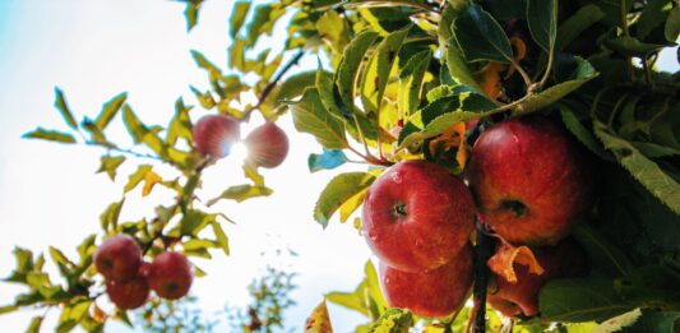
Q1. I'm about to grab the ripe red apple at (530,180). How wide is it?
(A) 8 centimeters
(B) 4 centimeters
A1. A

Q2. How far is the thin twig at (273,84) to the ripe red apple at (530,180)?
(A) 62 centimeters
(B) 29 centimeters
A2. A

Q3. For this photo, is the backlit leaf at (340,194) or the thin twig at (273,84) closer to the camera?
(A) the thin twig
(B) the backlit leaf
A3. B

